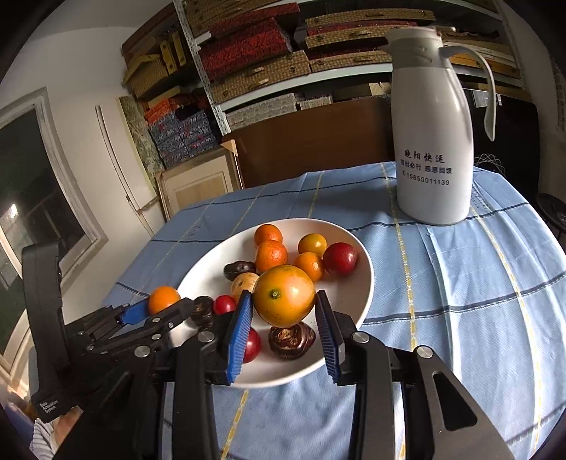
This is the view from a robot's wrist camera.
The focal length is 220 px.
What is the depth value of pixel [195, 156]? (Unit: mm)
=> Roughly 1164 millimetres.
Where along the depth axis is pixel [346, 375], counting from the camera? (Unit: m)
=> Close to 0.066 metres.
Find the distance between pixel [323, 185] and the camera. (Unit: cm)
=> About 48.8 centimetres.
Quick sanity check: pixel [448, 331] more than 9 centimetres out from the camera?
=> yes
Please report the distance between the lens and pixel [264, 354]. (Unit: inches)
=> It's about 8.0 inches away.
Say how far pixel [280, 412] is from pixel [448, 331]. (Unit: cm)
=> About 17.9 centimetres.
